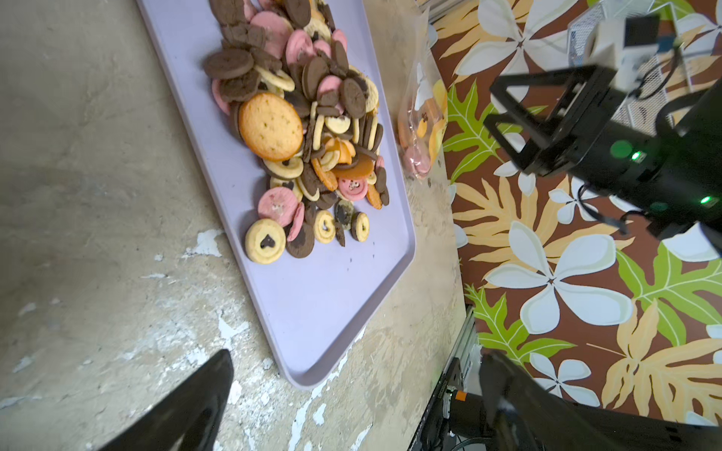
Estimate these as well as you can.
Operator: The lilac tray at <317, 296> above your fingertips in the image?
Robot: Yep.
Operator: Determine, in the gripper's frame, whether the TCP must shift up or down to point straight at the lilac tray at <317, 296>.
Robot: Move the gripper down.
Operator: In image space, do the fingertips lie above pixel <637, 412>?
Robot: Yep.
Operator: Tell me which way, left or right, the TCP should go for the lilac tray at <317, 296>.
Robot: Left, no doubt.
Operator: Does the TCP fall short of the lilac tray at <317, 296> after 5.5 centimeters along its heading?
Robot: yep
